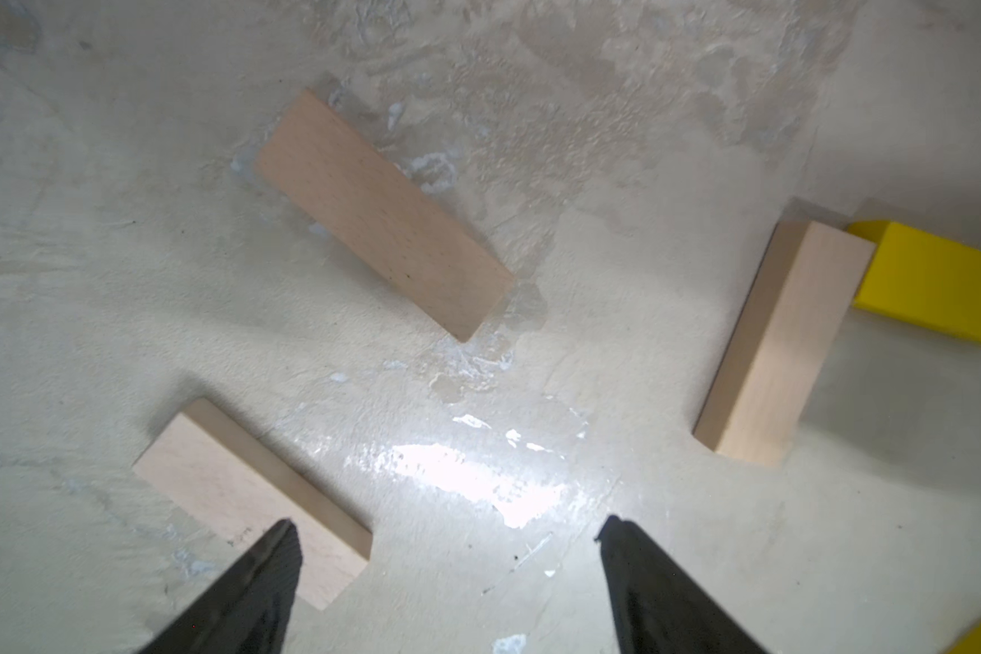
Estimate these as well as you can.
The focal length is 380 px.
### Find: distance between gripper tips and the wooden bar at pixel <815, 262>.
The wooden bar at pixel <815, 262> is 15.6 centimetres away.

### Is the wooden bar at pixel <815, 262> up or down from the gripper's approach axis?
To aim directly at the wooden bar at pixel <815, 262>, the end effector must shift, in its own frame, up.

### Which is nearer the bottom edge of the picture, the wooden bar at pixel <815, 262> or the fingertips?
The fingertips are nearer the bottom of the picture than the wooden bar at pixel <815, 262>.

